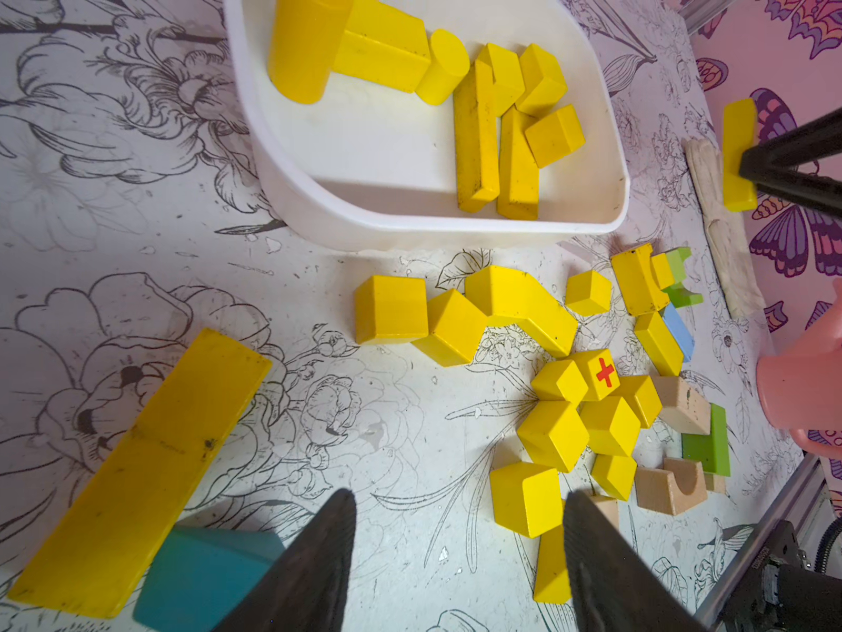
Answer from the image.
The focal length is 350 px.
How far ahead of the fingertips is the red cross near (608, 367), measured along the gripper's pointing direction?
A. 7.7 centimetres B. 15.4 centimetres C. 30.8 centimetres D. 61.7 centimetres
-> B
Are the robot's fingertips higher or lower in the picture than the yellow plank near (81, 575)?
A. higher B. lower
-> A
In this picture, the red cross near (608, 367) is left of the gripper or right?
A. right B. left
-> A
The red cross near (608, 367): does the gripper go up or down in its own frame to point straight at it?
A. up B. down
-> B
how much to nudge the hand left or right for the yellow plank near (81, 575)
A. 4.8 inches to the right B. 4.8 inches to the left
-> B
